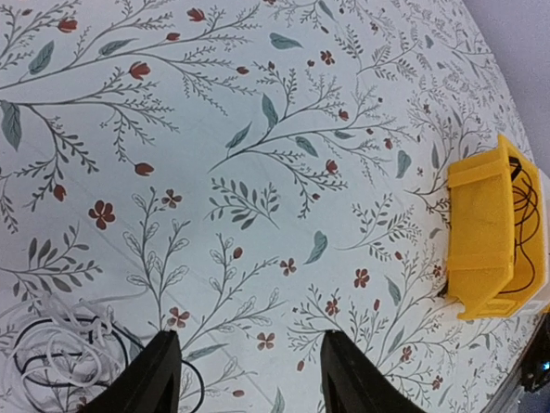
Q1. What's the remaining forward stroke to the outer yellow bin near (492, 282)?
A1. about 96 millimeters

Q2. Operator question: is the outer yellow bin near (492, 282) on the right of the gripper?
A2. yes

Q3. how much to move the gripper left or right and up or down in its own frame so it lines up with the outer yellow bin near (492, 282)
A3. right: 215 millimeters, down: 83 millimeters

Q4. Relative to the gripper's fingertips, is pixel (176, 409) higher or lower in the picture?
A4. lower

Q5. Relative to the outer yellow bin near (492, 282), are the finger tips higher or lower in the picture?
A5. lower

